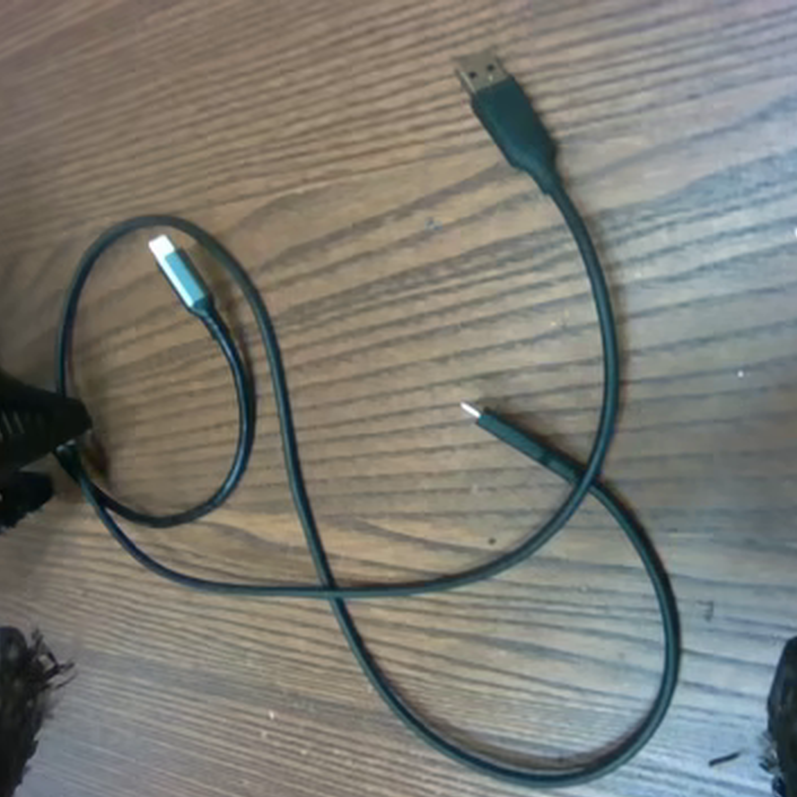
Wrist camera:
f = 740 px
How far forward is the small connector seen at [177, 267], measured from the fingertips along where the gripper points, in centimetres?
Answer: 21.1 cm
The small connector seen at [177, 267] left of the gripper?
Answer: yes
